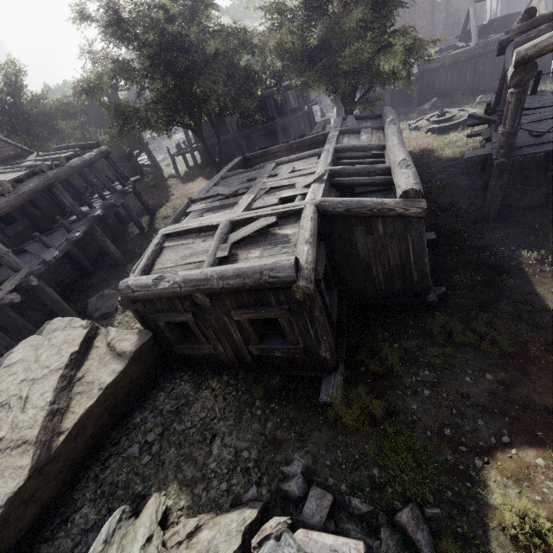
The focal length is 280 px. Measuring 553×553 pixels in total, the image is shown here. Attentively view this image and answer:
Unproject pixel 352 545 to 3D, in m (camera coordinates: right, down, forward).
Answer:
(1.05, 3.70, 3.80)

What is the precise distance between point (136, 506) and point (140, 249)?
500 inches

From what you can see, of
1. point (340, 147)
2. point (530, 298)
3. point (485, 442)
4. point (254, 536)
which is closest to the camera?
point (254, 536)

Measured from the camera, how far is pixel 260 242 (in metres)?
6.46

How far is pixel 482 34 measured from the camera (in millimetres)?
28469

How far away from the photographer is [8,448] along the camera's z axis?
16.4 feet

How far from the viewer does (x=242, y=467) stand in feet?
17.9

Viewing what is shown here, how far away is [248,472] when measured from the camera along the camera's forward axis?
534cm

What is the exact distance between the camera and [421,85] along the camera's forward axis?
25.7m

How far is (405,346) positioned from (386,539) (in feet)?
11.9

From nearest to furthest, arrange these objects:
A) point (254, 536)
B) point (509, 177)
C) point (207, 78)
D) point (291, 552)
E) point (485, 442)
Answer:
point (291, 552) < point (254, 536) < point (485, 442) < point (509, 177) < point (207, 78)

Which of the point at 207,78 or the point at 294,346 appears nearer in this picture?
the point at 294,346

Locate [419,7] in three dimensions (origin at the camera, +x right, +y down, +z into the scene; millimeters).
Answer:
(21932, -41280, 42406)

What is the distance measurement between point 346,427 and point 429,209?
962cm

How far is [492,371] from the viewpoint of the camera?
5.67 metres

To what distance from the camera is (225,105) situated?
66.9ft

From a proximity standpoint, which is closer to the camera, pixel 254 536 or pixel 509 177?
pixel 254 536

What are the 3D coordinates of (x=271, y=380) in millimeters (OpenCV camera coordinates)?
(-113, 2468, 6555)

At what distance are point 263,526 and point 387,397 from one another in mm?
3208

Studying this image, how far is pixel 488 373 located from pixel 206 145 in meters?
21.7

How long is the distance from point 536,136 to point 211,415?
1231 centimetres

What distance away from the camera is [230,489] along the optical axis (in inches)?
204

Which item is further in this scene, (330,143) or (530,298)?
(330,143)
